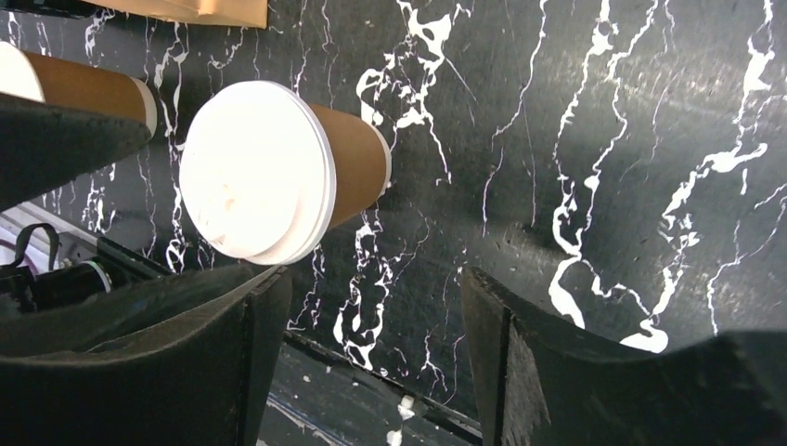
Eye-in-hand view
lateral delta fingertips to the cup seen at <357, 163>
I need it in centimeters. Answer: left: 1.1
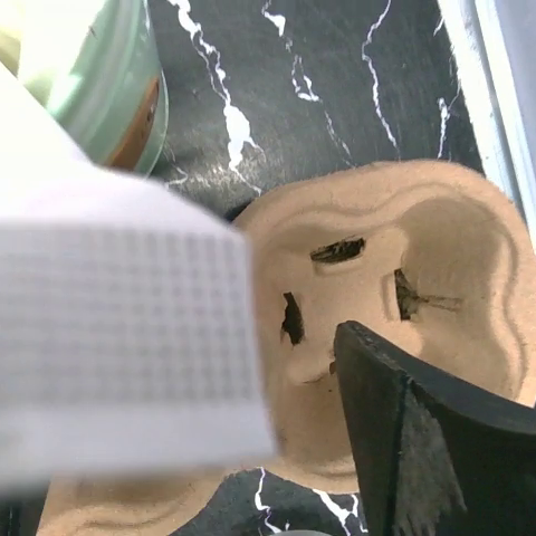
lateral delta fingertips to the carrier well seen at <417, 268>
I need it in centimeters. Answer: right: 8.0
